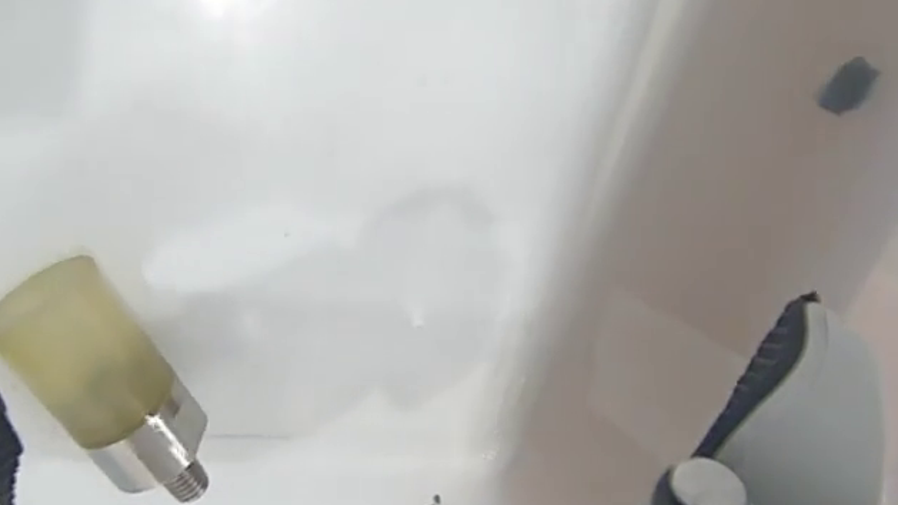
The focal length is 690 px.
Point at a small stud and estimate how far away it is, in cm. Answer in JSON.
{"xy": [99, 395], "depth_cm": 14.5}
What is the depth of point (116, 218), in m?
0.146
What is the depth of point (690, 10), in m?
0.157
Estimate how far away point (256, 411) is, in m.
0.177
